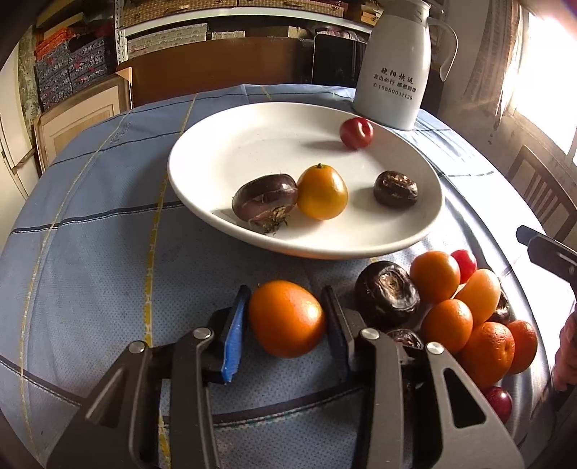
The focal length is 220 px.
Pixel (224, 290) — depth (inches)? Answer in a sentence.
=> Pixel (224, 290) appears at a camera distance of 5.1 in.
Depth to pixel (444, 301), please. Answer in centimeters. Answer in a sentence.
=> Pixel (444, 301) sits 10.2 cm from the camera.
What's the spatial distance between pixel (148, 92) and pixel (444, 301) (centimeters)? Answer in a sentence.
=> Between pixel (148, 92) and pixel (444, 301), the distance is 119.4 cm.
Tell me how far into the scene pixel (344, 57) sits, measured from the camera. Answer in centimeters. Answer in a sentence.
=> The camera is separated from pixel (344, 57) by 80.1 cm.
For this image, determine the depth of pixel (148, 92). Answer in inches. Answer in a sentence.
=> Pixel (148, 92) is at a depth of 28.2 in.
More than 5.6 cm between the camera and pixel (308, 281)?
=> yes
